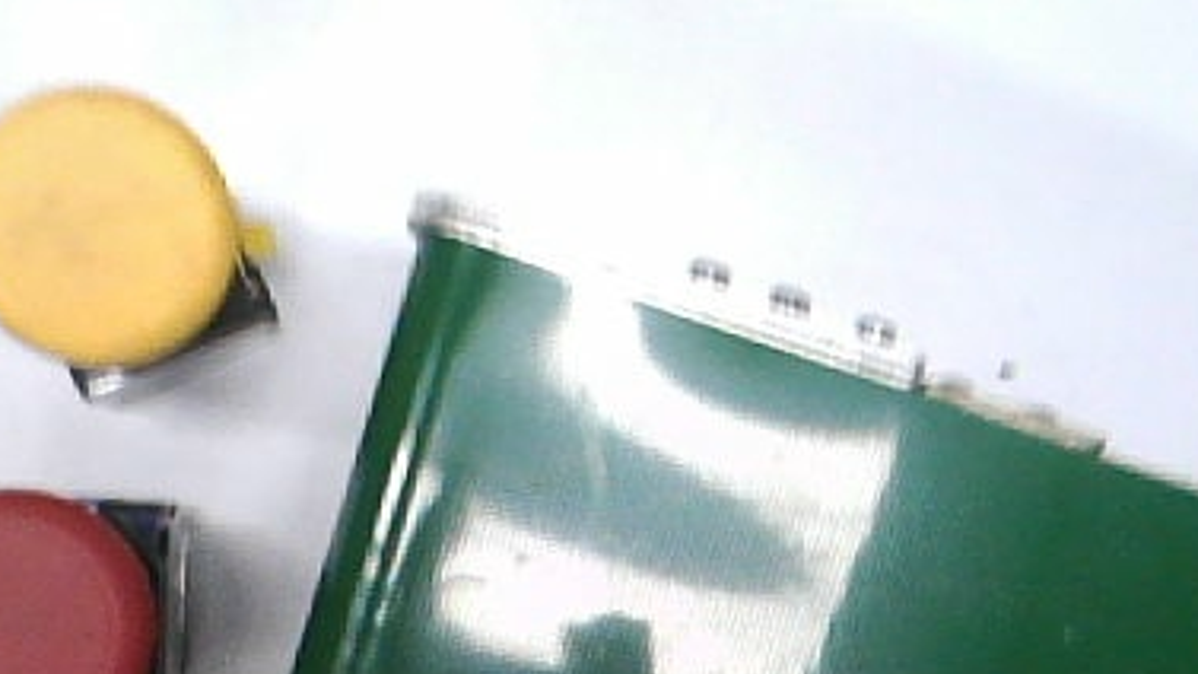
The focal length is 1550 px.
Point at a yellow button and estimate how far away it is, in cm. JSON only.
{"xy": [100, 217], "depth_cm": 22.1}
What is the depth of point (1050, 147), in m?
0.317
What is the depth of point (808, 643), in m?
0.242
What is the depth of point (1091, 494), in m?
0.247
